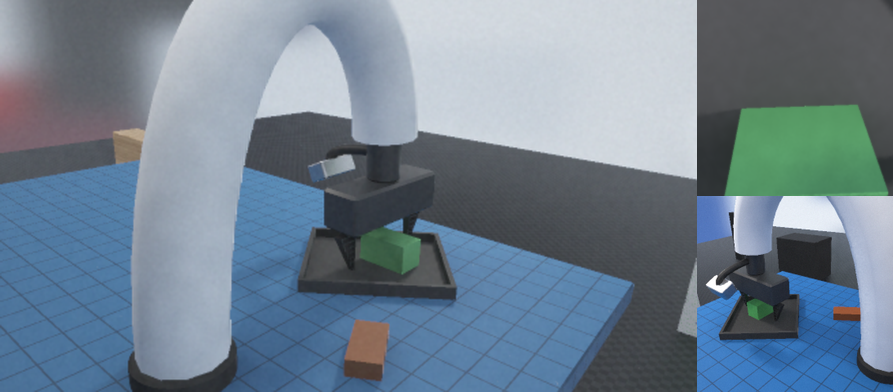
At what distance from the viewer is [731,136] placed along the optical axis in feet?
0.39

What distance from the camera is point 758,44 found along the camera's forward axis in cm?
9.9

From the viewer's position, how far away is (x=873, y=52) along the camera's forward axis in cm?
10.2

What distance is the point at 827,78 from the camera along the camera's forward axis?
10.6 cm

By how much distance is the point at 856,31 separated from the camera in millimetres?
98
